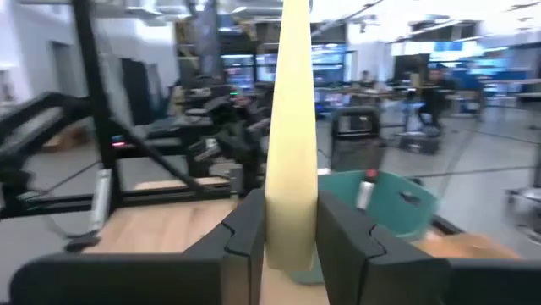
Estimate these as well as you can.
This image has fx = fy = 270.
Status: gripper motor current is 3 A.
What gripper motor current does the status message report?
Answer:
3 A
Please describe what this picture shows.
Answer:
A gripper with dark fingers holds a long, pale yellow object upright above a wooden surface, with a green container, robotic equipment and a blurred workshop in the background.
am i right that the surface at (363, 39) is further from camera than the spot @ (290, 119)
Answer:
yes
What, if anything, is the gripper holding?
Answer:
A long, flat, pale yellow object
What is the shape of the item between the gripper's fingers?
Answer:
Long, narrow and flat
